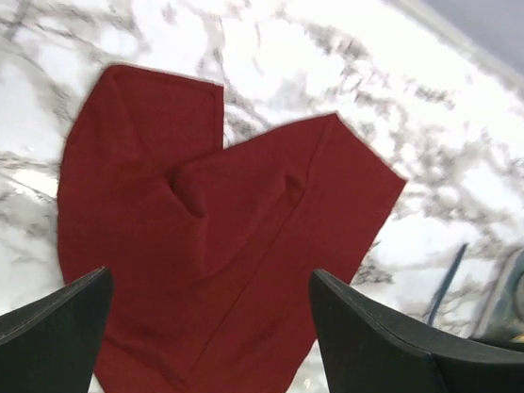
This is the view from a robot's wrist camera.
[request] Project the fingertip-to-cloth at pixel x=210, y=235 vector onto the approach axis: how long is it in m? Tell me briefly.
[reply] 0.161 m ahead.
